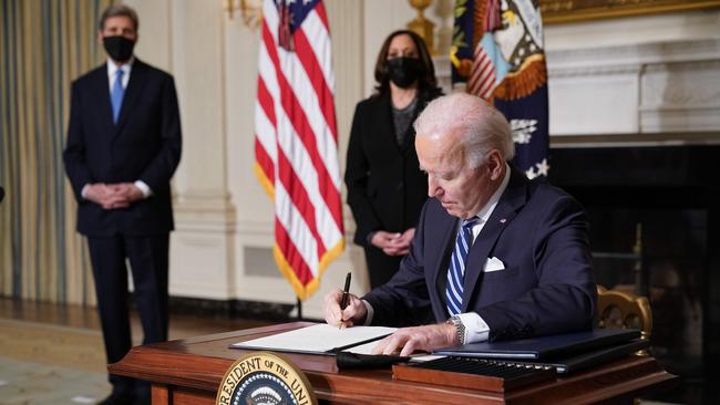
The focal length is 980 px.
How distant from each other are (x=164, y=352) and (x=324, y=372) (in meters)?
0.43

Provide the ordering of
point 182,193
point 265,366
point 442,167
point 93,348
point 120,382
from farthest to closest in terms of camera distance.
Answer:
1. point 182,193
2. point 93,348
3. point 120,382
4. point 442,167
5. point 265,366

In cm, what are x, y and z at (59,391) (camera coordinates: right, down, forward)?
(-157, 99, 511)

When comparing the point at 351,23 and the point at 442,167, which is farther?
the point at 351,23

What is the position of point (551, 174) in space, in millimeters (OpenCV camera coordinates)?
(1116, -165, 5711)

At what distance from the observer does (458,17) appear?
4.84m

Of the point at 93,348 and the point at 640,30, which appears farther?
the point at 93,348

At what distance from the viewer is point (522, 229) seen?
228 cm

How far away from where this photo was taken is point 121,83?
15.5ft

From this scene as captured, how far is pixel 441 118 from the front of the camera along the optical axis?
2.19 metres

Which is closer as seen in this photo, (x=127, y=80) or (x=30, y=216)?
(x=127, y=80)

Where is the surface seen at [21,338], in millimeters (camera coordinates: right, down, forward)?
(-2404, 964, 6945)

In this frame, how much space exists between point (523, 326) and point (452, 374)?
17.6 inches

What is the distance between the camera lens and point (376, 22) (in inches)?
265

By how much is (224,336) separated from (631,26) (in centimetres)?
404

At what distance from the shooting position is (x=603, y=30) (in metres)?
5.63

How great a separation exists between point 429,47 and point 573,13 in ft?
3.04

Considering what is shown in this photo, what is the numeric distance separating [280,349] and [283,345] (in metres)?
0.04

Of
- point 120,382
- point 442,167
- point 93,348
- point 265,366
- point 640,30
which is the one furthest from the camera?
point 93,348

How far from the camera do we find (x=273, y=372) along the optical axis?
166 cm

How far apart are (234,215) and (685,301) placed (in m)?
3.59

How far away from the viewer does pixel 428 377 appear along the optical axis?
1.59 m

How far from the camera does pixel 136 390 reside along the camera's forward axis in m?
4.70
